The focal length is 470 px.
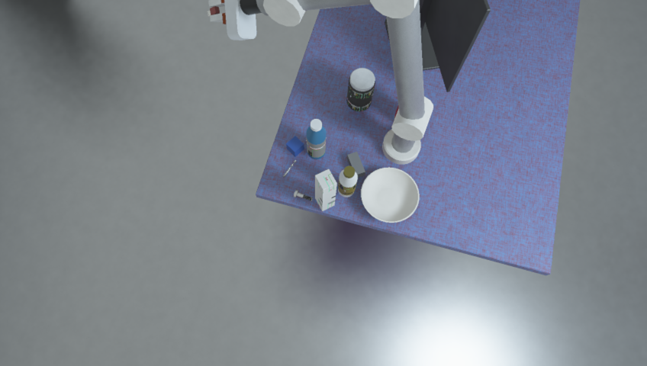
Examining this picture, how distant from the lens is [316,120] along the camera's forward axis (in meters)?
1.220

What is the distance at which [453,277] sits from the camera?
2152mm

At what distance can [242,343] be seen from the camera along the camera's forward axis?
2.041 meters

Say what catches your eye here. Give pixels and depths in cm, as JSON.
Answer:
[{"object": "monitor", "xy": [449, 33], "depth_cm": 121.6}, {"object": "bowl", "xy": [390, 194], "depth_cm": 132.9}, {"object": "bottle", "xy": [347, 181], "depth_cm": 122.9}, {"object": "block", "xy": [295, 146], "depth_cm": 134.1}]

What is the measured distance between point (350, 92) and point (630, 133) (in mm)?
1854

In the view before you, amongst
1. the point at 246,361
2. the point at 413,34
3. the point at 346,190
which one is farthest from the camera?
the point at 246,361

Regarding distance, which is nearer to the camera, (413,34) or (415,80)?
(413,34)

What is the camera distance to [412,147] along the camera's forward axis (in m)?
1.346

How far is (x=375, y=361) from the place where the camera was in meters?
2.023

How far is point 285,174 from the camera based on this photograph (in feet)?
4.416

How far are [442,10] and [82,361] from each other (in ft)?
6.498

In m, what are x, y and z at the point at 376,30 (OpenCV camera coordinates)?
(0.174, -0.501, 1.530)

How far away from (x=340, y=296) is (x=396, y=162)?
96.5cm

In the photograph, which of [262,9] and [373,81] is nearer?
[262,9]

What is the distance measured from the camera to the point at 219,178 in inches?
90.78

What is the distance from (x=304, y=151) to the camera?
1377 mm

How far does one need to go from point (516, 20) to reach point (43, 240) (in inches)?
86.88

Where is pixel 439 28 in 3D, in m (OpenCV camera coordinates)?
(0.319, -0.423, 1.278)
